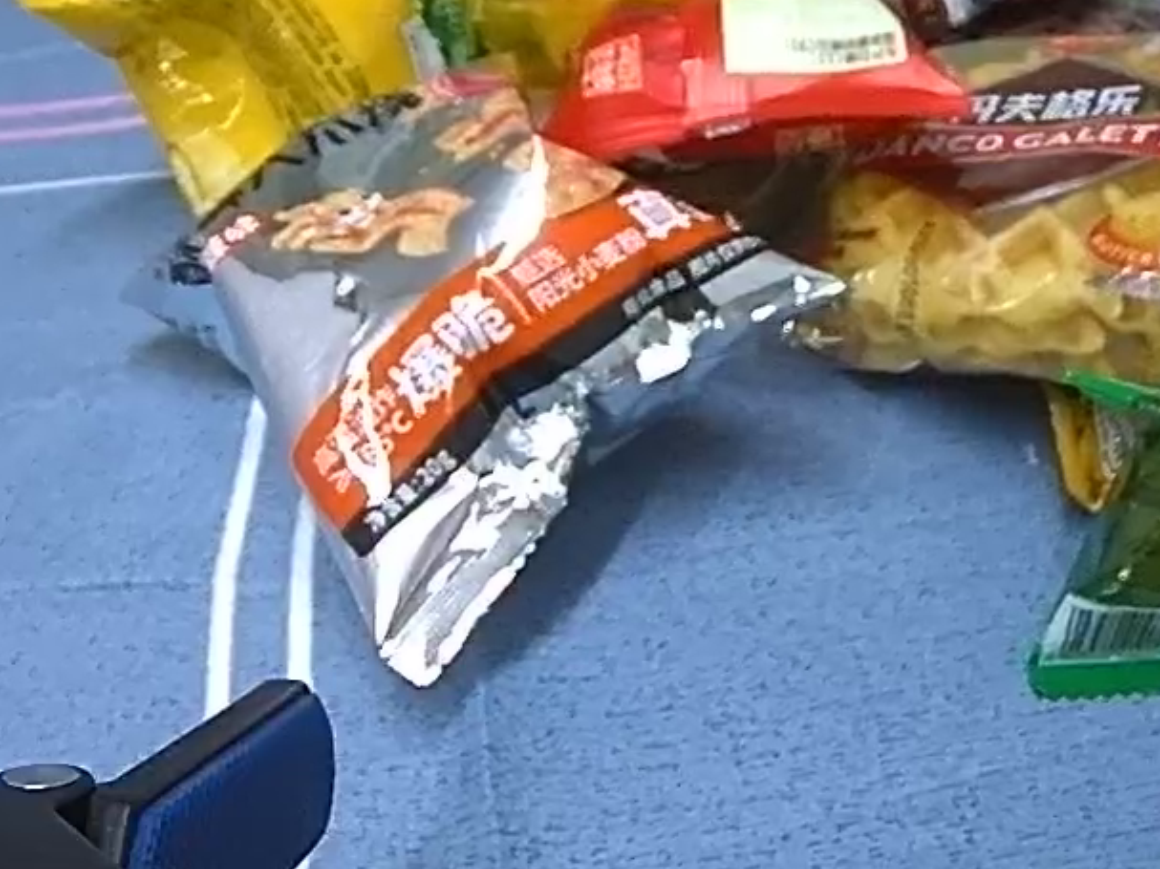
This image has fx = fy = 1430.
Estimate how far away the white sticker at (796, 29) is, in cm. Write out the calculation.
Real size ≈ 3.6 cm
Endpoints: (721, 36), (900, 21)
Size in pixels = √((900 − 721)² + (36 − 21)²) = 180 px
Distance = focal length × real size ÷ size in pixels = 1430 × 3.6 ÷ 180 = 28.6 cm
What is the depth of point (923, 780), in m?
0.203
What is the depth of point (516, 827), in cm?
19.2
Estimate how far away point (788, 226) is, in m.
0.280
